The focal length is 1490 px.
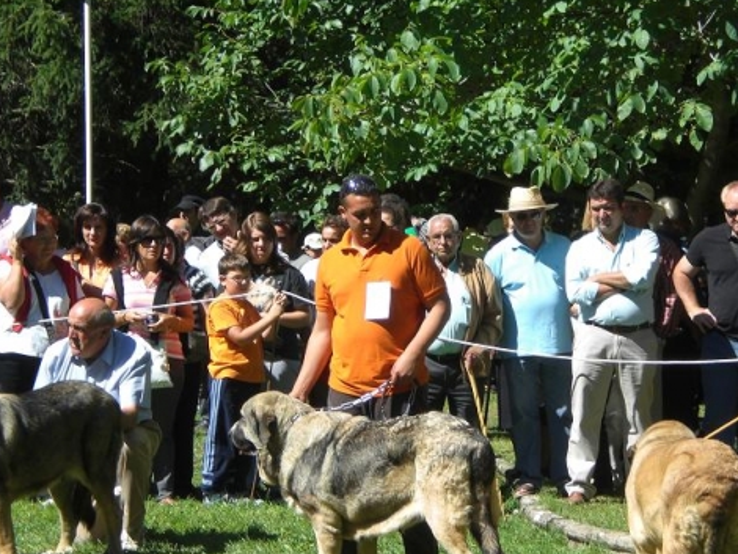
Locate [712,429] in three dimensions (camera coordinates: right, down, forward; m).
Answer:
(2.38, 1.06, 10.30)

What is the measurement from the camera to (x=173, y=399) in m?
10.7

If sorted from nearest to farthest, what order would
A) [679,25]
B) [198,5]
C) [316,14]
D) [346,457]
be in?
[346,457]
[679,25]
[316,14]
[198,5]

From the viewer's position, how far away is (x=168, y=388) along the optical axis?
10573mm

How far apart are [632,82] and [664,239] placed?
1.33m

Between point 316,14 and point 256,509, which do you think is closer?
point 256,509

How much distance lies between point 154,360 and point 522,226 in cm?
298

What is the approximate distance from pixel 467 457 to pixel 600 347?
4.01 metres

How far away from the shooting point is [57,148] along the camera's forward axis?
78.7 ft

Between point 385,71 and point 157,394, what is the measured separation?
11.9 feet

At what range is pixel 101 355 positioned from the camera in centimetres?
892

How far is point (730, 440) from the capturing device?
1079 centimetres

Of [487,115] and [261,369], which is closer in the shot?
[261,369]

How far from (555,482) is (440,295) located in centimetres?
388

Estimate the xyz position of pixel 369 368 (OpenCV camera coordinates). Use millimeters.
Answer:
(4, 479, 7818)

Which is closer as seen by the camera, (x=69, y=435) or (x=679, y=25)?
(x=69, y=435)

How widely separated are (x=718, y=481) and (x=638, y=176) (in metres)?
11.6

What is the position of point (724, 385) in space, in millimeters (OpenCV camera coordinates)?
(2467, 751, 10308)

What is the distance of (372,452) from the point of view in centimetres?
727

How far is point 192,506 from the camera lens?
10.4m

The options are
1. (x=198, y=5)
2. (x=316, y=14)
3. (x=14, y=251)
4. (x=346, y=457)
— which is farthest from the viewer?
(x=198, y=5)

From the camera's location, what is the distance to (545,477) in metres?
12.0

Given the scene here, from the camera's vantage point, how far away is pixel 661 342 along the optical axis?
36.3ft
